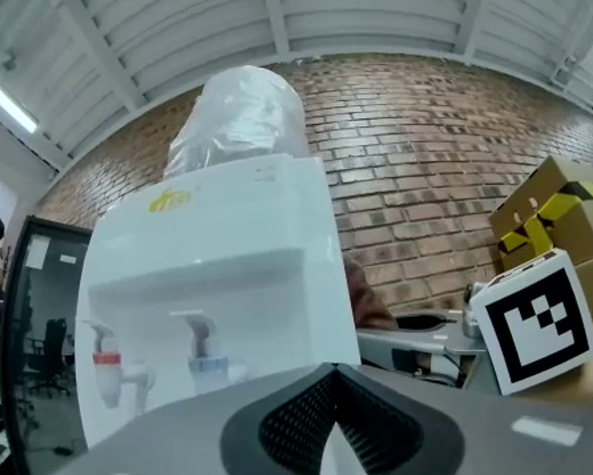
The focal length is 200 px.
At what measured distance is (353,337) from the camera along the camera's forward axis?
0.366ft

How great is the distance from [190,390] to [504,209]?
741 mm

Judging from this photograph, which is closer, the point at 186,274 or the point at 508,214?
the point at 186,274

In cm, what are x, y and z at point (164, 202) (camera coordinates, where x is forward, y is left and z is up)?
(18.7, 13.1, 3.6)

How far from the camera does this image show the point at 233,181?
0.181 metres

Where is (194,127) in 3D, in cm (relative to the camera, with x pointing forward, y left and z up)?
(31.5, 17.5, 18.8)

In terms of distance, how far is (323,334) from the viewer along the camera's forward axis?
0.379ft

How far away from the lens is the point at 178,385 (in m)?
0.144

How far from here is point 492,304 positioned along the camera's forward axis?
7.3cm

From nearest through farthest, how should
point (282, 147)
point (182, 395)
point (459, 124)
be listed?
1. point (182, 395)
2. point (282, 147)
3. point (459, 124)

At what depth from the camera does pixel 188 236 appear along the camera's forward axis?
16.2 cm

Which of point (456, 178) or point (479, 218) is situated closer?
point (479, 218)

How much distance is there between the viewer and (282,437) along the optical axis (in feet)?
0.181

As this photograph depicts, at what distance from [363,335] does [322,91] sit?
1.219m

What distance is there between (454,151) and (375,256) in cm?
60.5

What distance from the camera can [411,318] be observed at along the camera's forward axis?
168mm

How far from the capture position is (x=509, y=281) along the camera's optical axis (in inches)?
2.68

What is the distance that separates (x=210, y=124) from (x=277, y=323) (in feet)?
1.048

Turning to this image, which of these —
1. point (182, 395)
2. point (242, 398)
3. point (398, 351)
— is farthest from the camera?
point (182, 395)

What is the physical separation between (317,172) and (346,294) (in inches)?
4.31

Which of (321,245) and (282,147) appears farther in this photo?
(282,147)

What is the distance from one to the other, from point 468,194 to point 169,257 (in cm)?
83.4

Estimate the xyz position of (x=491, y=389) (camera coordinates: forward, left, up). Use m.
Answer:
(0.061, -0.110, -0.086)
